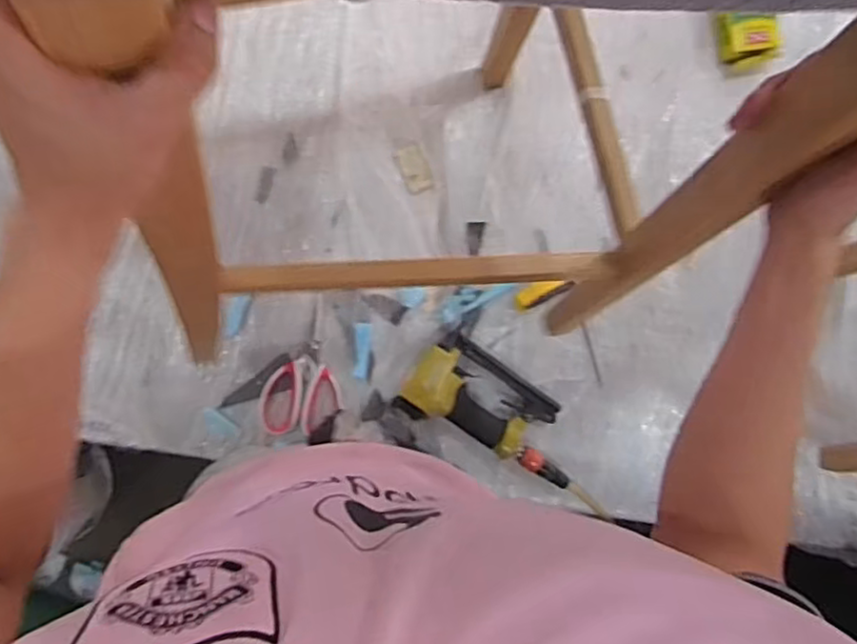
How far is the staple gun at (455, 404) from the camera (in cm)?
89.2
